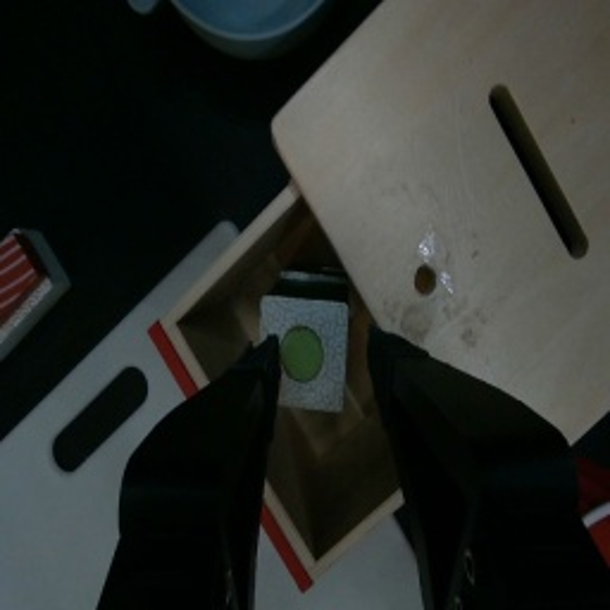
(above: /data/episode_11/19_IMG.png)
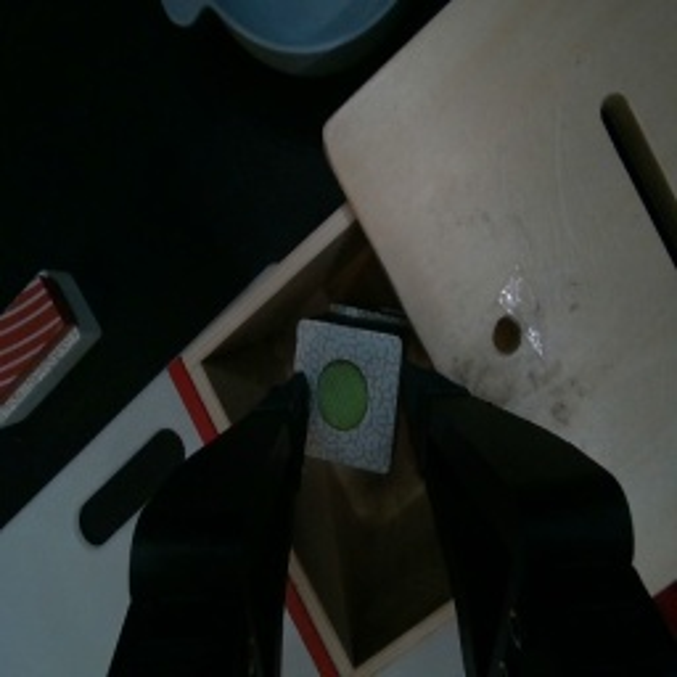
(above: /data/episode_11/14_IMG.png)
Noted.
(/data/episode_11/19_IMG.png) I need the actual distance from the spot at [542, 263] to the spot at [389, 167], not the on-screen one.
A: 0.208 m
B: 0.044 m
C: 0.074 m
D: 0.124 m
C
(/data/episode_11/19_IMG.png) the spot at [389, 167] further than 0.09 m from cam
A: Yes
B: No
A
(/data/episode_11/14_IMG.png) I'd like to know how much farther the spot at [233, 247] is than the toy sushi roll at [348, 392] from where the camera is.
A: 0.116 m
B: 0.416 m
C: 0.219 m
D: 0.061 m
A
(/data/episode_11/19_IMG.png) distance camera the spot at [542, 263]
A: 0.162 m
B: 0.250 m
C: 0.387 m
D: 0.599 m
A
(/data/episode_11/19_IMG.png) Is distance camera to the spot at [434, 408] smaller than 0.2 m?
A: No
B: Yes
B
